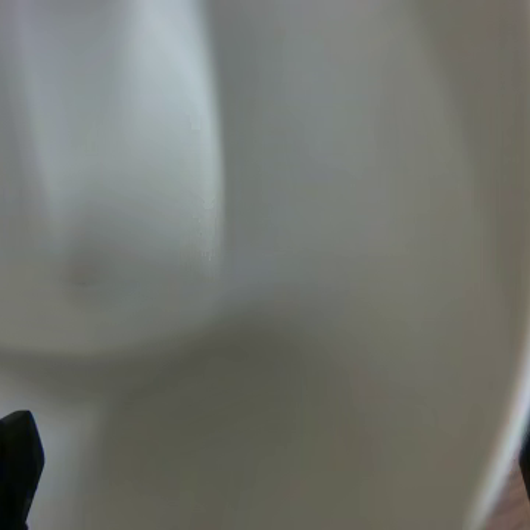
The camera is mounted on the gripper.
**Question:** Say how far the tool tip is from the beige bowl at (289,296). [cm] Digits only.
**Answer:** 3

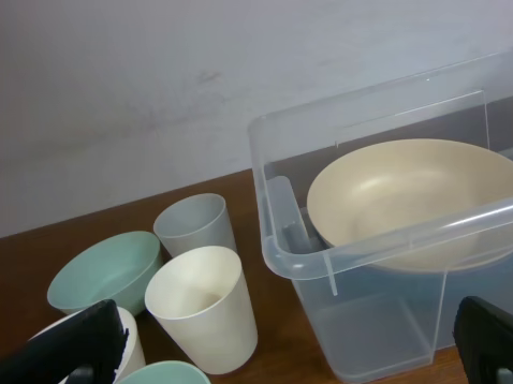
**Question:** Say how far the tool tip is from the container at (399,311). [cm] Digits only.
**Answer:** 15

